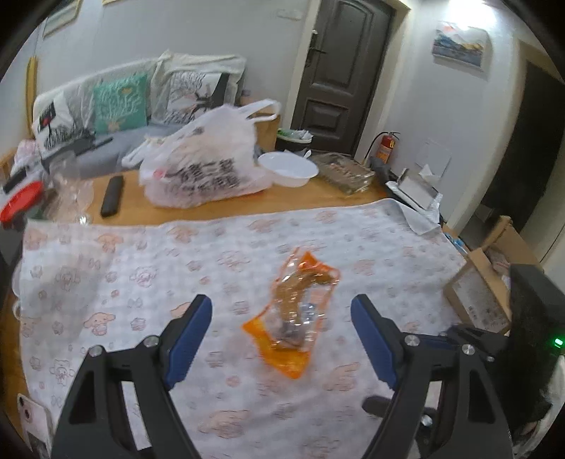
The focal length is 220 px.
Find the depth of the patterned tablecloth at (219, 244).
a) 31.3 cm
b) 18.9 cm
a
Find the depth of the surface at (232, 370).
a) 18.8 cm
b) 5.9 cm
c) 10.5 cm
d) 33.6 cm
a
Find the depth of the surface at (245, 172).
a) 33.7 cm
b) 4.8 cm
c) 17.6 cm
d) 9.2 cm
a
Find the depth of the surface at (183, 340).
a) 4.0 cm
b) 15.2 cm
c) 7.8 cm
c
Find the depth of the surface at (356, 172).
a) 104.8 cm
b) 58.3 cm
b
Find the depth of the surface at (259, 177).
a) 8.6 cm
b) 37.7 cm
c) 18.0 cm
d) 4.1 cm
b
